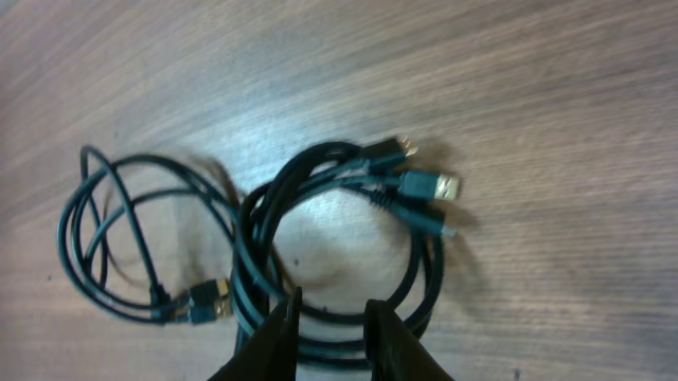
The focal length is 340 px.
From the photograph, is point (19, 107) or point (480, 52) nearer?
point (480, 52)

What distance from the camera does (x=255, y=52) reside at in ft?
0.810

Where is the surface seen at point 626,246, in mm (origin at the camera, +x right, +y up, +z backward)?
(130, -25, -152)

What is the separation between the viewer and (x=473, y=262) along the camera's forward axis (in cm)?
18.1

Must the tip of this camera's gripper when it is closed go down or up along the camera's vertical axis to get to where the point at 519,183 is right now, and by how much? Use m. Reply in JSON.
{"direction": "up", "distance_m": 0.038}

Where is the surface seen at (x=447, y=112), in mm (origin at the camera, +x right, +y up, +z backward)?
(61, 42, -186)

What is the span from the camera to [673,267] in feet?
0.475

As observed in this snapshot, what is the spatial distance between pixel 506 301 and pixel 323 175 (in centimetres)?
11.6

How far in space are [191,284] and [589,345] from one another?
10.44 inches

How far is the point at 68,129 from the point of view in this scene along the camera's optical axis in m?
0.365

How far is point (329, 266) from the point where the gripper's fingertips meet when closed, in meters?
0.126

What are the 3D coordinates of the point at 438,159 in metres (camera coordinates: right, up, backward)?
(0.056, 0.017, -0.189)

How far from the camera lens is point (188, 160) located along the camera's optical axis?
28.0cm

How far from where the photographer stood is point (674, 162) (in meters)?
0.144

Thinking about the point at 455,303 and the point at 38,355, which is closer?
the point at 455,303

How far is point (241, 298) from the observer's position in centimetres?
18.8

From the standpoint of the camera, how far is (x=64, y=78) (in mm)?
369

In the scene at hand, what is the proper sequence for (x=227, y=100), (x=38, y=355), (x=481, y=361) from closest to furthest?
1. (x=481, y=361)
2. (x=227, y=100)
3. (x=38, y=355)

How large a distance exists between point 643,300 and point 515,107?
0.337 ft

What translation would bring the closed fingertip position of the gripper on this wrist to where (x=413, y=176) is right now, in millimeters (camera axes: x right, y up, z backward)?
(41, 42, -86)

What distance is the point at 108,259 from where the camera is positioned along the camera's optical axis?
33.3cm

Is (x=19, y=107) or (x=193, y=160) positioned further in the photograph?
(x=19, y=107)

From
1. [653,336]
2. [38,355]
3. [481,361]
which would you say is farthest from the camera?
[38,355]

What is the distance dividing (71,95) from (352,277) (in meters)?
0.363

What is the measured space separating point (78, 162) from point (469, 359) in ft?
1.312

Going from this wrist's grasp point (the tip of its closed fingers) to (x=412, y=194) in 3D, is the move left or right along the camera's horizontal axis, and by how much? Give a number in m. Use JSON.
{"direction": "right", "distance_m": 0.041}

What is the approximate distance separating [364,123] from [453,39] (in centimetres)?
6.6
